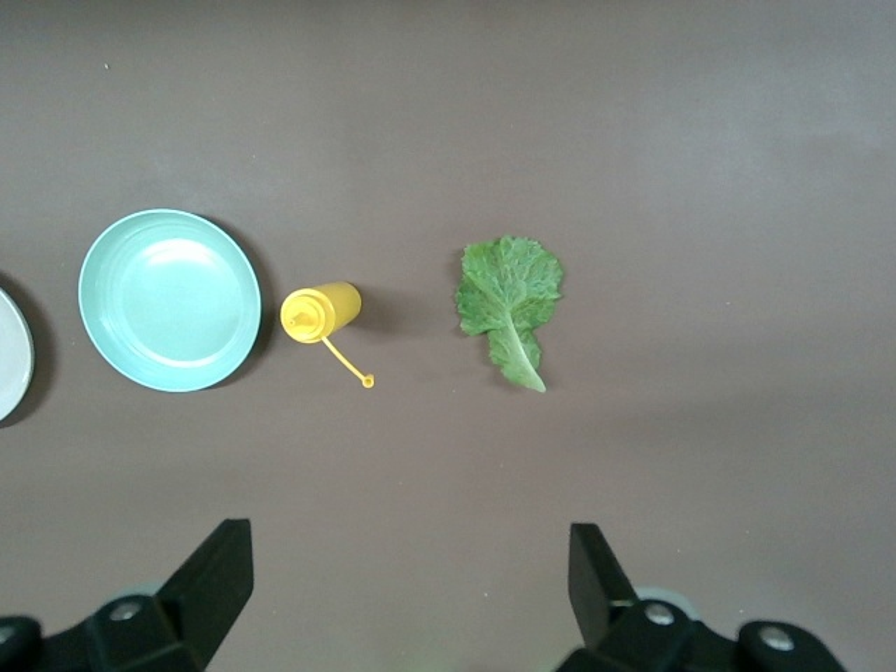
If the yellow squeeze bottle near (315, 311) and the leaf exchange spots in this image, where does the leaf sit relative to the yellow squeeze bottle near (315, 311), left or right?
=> Left
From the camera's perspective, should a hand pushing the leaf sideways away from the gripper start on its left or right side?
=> Left
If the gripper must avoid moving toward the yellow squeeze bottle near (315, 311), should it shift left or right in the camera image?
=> Right
